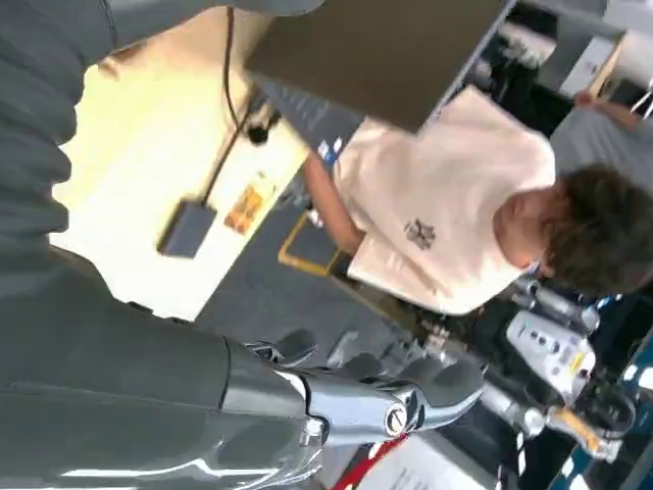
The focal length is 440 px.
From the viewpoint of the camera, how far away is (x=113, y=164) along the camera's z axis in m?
0.466

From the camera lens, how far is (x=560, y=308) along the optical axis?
1.959 meters

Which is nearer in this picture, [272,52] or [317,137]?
[272,52]

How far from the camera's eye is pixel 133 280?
583 mm

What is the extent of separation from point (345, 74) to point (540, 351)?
69.74 inches

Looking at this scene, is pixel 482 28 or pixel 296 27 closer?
pixel 482 28

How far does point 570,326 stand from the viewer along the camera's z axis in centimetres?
191.3

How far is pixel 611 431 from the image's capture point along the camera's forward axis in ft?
5.669

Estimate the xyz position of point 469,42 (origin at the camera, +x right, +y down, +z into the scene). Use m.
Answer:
(0.105, -0.148, 0.313)

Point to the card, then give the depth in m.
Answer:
(247, 207), 0.631 m

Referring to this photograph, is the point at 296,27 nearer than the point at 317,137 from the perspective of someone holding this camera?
Yes

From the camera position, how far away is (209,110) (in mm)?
510

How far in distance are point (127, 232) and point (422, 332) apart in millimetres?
1731

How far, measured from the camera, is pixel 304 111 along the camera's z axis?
22.02 inches

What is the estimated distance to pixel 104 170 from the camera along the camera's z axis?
46.2 cm

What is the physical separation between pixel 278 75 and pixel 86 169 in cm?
20.7

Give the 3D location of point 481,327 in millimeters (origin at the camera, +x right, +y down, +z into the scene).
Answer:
(706, 375, 1953)

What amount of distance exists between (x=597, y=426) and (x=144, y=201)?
198.6 cm
